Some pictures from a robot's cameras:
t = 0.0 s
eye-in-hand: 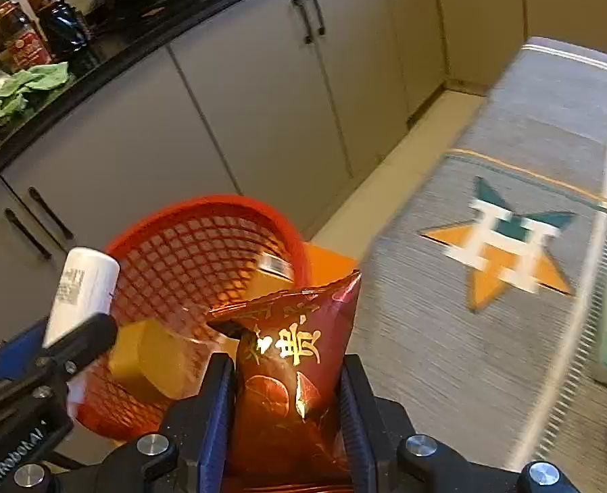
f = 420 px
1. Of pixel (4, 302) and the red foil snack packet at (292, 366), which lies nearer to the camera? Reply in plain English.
Of the two, pixel (4, 302) and the red foil snack packet at (292, 366), the one nearest the camera is the red foil snack packet at (292, 366).
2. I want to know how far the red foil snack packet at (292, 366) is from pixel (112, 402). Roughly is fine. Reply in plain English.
Measured in 3D, the distance from the red foil snack packet at (292, 366) to pixel (112, 402) is 237 mm.
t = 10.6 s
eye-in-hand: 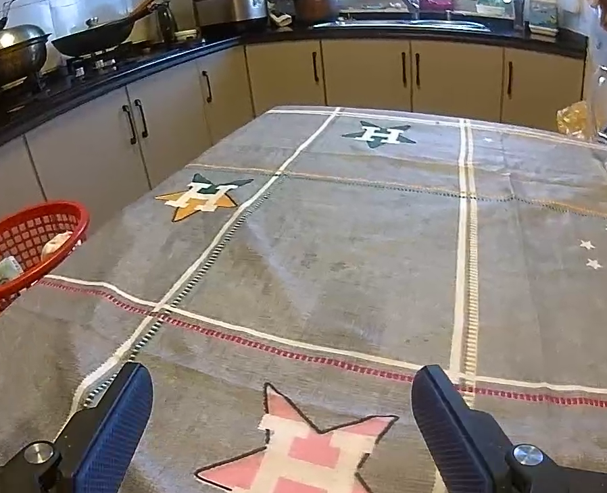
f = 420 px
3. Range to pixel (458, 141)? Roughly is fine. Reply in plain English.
Measured from the camera, pixel (458, 141) is 539 mm away.
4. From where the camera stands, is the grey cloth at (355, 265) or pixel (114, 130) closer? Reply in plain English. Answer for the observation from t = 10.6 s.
Out of the grey cloth at (355, 265) and pixel (114, 130), closest to the camera is the grey cloth at (355, 265).
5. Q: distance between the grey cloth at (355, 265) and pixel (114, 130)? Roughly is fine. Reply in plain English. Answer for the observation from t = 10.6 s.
The straight-line distance between the grey cloth at (355, 265) and pixel (114, 130) is 1047 mm.
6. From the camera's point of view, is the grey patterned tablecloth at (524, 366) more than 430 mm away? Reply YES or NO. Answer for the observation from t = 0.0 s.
NO
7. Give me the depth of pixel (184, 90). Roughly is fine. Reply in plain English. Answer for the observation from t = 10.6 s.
Pixel (184, 90) sits 1381 mm from the camera.
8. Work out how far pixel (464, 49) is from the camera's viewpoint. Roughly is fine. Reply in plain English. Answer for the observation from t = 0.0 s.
The estimated depth of pixel (464, 49) from the camera is 1462 mm.
